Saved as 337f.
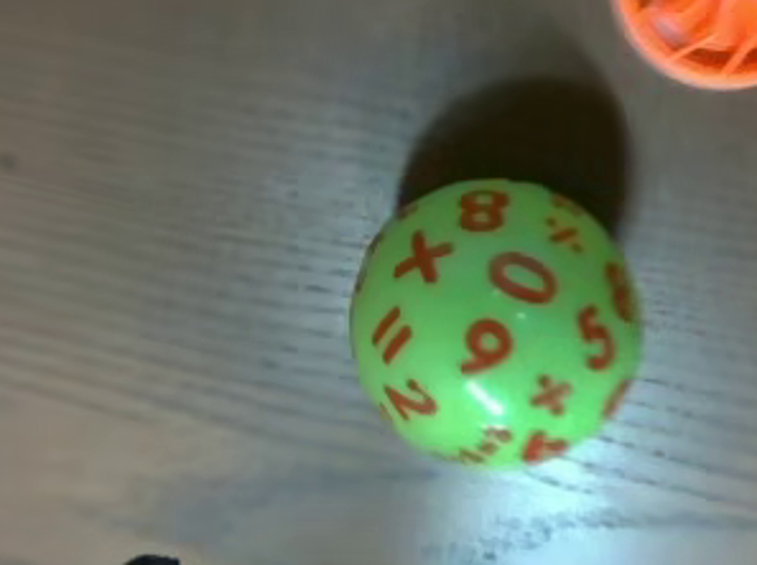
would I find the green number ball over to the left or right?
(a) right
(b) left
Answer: (a)
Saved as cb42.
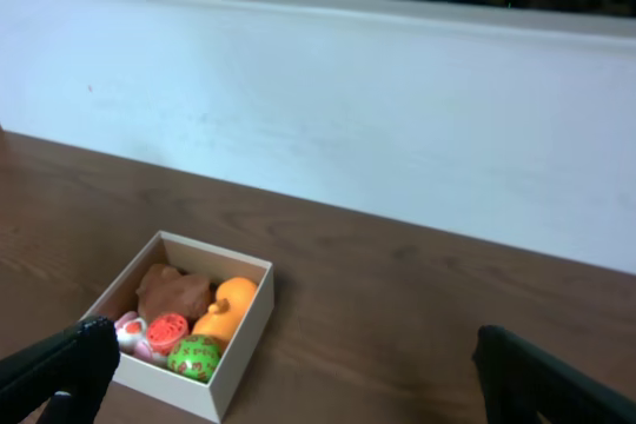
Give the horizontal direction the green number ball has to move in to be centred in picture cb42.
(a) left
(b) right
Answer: (b)
